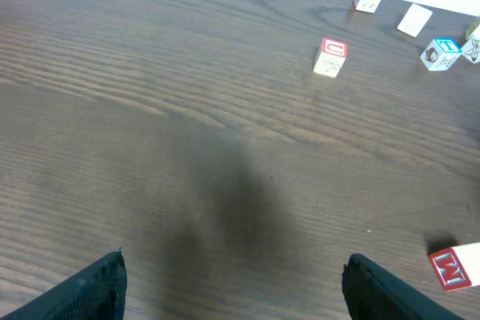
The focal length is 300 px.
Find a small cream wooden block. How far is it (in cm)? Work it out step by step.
Position in the image: (331, 57)
Edges: (326, 74), (335, 41)
Apparent span = √((335 − 326)² + (74 − 41)²) = 34 px
Actual span ≈ 3.9 cm
Depth = focal length × actual span ÷ apparent span = 300 × 3.9 ÷ 34 = 34.4 cm
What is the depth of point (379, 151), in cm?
31.4
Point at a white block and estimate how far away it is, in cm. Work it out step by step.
Position in the image: (443, 53)
Edges: (430, 43), (451, 64)
Apparent span = √((451 − 430)² + (64 − 43)²) = 30 px
Actual span ≈ 4.0 cm
Depth = focal length × actual span ÷ apparent span = 300 × 4.0 ÷ 30 = 40.0 cm
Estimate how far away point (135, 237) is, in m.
0.235
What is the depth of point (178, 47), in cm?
35.8
